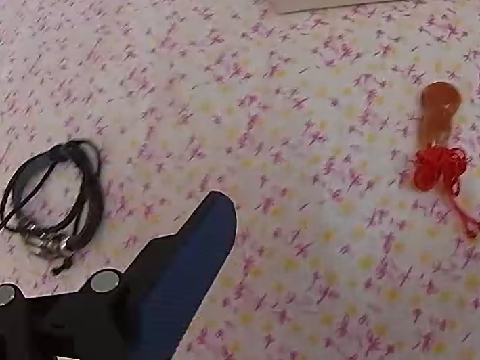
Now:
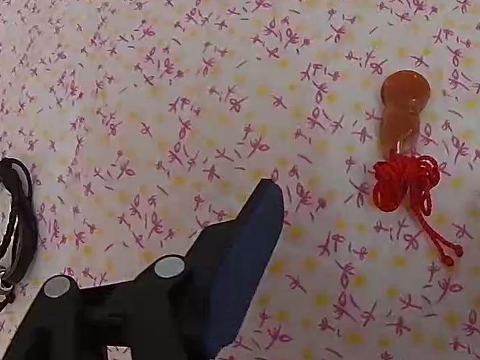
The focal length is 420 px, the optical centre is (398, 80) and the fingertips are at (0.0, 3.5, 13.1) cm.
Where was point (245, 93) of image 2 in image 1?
[306, 94]
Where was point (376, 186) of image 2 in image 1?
[415, 172]
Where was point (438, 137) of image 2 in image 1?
[466, 136]
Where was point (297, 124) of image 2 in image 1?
[351, 121]
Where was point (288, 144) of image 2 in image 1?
[343, 137]
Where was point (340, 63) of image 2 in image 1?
[387, 74]
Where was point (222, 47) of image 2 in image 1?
[285, 55]
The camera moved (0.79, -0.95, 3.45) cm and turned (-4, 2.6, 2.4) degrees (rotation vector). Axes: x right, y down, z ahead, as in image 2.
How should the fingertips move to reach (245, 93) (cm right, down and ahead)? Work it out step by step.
Same point in image 1: (306, 94)
Lens distortion: too large to triangulate
Estimated depth ≈ 15.3 cm
Right of the camera ≈ -5.9 cm
Down from the camera ≈ 0.5 cm
From the fingertips = (right, down, depth) - fingertips = (-5.9, 0.5, 15.3) - (0.0, 3.5, 13.1) = (-5.9, -3.0, 2.2) cm
Between the fingers? no
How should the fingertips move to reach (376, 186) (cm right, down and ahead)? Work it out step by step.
Same point in image 1: (415, 172)
Lens distortion: small
Corrected for the turn = (415, 172) rotated by (4, -2.6, -2.4) degrees = (399, 141)
Disparity in y = 141 - 186 = -45 px
Pixels from centre = 141 - 80 = 61 px
Depth = (focal length * move down - pixels from centre * move ahead) / disparity = (420 * (-0.95) - 61 * 3.45) / (-45) = (-399 - 210.45) / (-45) = -609.45 / (-45) = 13.5 cm
Right of the camera = (x - centre x) * depth / focal length = (376 - 398) * 13.5 / 420 = -0.7 cm
Down from the camera = (y - centre y) * depth / focal length = (186 - 80) * 13.5 / 420 = 3.4 cm
From the fingertips = (right, down, depth) - fingertips = (-0.7, 3.4, 13.5) - (0.0, 3.5, 13.1) = (-0.7, -0.1, 0.4) cm
Between the fingers? yes
